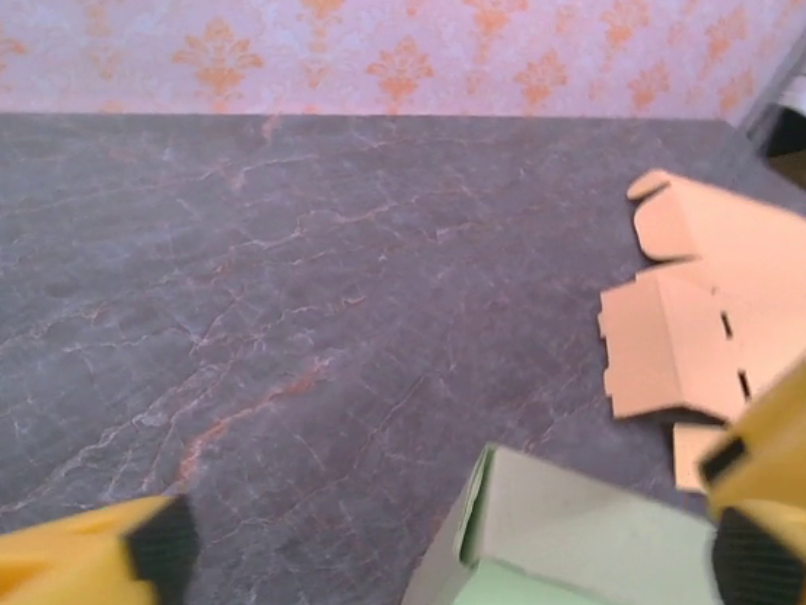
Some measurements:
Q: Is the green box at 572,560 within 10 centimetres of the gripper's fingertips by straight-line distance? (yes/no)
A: Yes.
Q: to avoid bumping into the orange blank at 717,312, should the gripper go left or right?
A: Left.
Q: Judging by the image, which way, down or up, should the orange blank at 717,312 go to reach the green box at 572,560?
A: Down.
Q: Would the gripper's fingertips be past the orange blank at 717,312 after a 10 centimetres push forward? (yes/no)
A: No.
